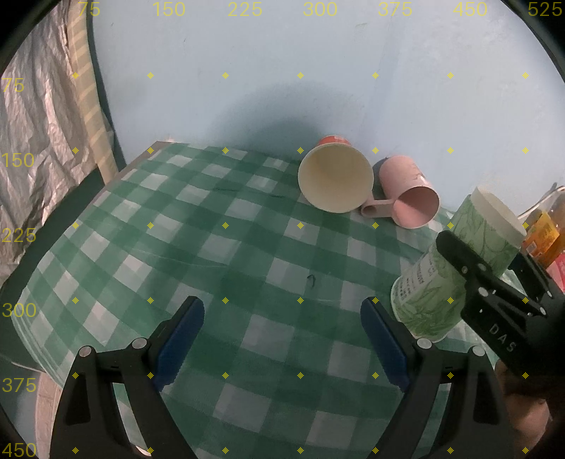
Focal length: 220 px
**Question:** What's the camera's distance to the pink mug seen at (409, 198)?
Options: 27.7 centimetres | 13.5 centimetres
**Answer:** 27.7 centimetres

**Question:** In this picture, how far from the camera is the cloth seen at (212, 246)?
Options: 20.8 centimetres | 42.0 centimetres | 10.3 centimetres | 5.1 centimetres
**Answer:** 20.8 centimetres

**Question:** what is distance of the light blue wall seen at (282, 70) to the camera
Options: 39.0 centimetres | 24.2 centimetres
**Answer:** 24.2 centimetres

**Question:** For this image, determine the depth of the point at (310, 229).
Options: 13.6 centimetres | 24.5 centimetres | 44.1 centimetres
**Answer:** 24.5 centimetres

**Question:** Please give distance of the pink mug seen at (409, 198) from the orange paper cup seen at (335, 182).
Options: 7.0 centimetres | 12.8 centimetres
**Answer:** 12.8 centimetres

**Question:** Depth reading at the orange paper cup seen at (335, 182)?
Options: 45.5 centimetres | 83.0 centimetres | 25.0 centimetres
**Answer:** 25.0 centimetres

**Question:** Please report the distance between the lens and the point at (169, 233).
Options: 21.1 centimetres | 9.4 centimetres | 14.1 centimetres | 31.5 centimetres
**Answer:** 21.1 centimetres

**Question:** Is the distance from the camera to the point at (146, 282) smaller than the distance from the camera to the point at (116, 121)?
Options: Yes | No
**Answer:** Yes

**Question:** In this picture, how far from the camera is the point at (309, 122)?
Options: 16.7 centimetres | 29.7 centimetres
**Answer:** 29.7 centimetres

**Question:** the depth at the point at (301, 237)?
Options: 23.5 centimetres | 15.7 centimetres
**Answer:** 23.5 centimetres

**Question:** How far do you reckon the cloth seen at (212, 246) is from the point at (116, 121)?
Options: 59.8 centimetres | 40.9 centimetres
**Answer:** 40.9 centimetres

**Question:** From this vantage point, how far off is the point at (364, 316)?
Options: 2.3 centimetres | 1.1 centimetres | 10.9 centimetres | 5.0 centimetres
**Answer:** 10.9 centimetres

